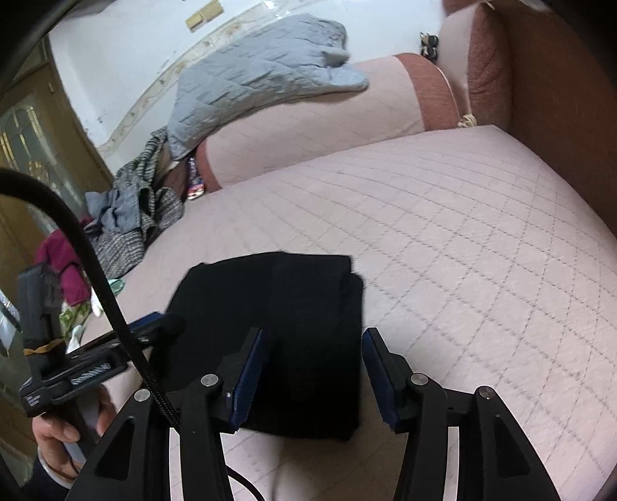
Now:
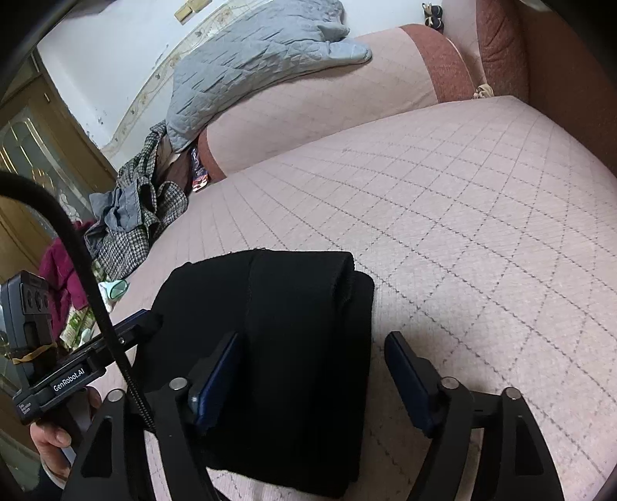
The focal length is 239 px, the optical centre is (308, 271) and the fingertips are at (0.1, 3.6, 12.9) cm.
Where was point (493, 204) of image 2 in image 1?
[461, 224]
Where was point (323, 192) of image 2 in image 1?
[319, 209]
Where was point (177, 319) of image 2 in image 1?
[195, 317]
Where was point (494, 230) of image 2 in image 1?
[460, 245]
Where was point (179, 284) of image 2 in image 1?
[196, 283]
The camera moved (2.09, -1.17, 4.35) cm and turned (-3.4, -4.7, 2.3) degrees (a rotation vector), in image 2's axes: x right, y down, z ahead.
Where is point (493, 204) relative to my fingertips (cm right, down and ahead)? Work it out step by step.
In image 1: (461, 224)
Lens distortion: too large to triangulate
Estimated depth ≈ 14.7 cm
Right of the camera ≈ 15.1 cm
Down from the camera ≈ -5.5 cm
From the fingertips = (right, down, depth) - fingertips = (15.1, -5.5, 14.7) - (0.1, 3.6, 12.9) = (15.0, -9.1, 1.8) cm
Between the fingers? no
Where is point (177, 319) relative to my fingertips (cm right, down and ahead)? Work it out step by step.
In image 1: (195, 317)
Lens distortion: too large to triangulate
Estimated depth ≈ 15.2 cm
Right of the camera ≈ -9.5 cm
Down from the camera ≈ 3.5 cm
From the fingertips = (right, down, depth) - fingertips = (-9.5, 3.5, 15.2) - (0.1, 3.6, 12.9) = (-9.6, -0.1, 2.3) cm
Between the fingers? no
